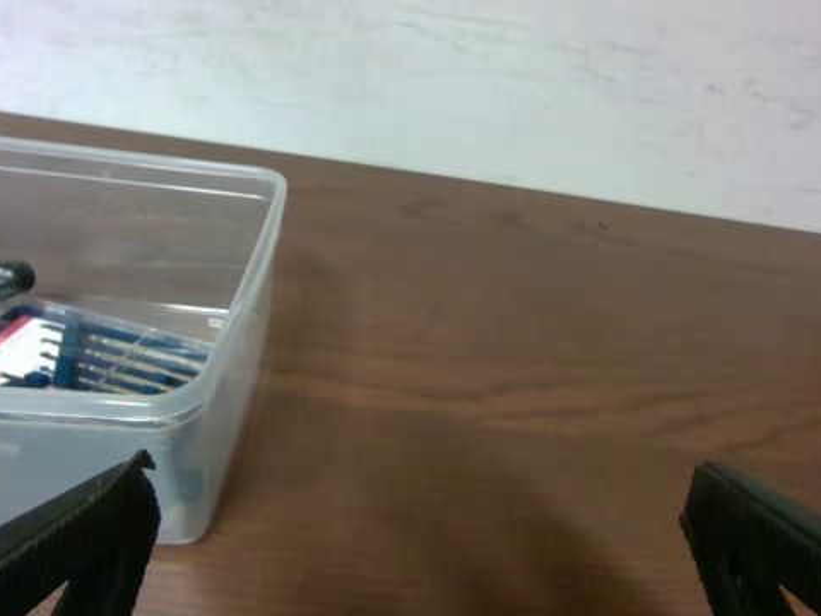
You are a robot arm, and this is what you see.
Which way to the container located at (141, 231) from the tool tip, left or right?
left
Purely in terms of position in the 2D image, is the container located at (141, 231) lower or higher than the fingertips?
higher
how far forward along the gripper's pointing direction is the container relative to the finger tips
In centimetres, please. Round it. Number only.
24
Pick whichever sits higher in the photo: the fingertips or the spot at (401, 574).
the fingertips
